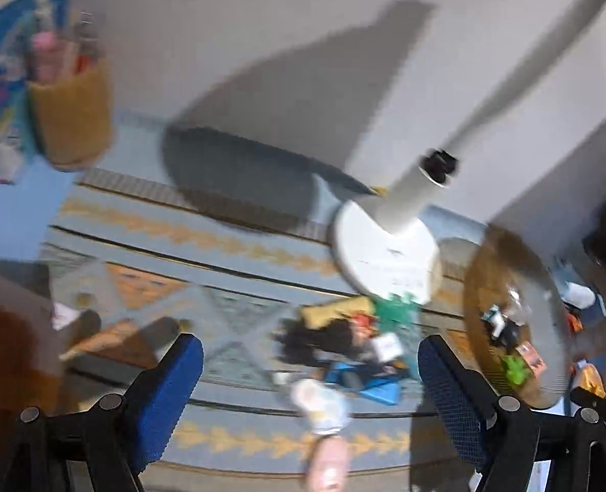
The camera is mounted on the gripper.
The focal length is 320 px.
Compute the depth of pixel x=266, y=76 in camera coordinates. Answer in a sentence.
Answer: Pixel x=266, y=76 lies at roughly 12.0 inches from the camera.
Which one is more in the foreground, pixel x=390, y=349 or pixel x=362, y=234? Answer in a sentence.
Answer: Between pixel x=390, y=349 and pixel x=362, y=234, the one more in the foreground is pixel x=390, y=349.
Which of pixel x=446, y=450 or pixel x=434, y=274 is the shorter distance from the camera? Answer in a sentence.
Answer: Pixel x=446, y=450 and pixel x=434, y=274 differ in depth, and the closer of them is pixel x=446, y=450.
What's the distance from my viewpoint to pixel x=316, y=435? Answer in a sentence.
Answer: The range from the camera to pixel x=316, y=435 is 9.8 inches.
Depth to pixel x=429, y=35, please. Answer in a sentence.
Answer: The distance from the camera to pixel x=429, y=35 is 9.6 inches.
